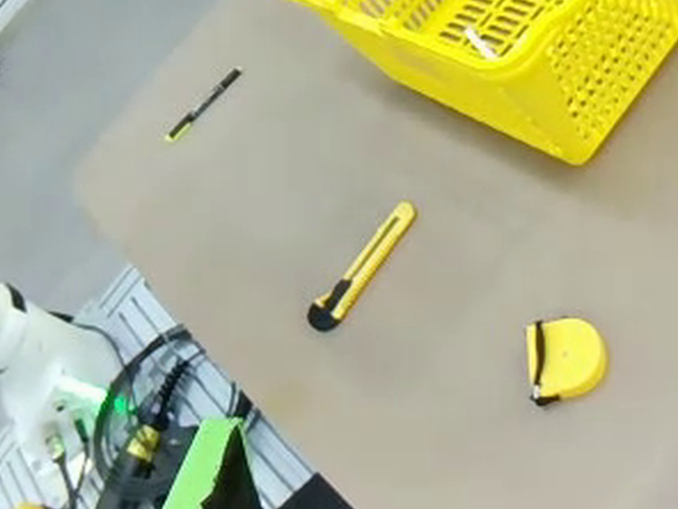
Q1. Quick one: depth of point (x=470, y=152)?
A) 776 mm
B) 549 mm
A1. A)

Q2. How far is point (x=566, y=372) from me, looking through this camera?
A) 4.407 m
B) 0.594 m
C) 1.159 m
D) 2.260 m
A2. B)

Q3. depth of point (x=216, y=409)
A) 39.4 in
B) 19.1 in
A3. A)

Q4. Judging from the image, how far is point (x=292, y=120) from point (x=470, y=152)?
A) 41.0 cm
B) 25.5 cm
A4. B)

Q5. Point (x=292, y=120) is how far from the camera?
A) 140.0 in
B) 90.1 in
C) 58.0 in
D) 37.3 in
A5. D)

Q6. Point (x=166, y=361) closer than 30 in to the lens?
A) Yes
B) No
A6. B)

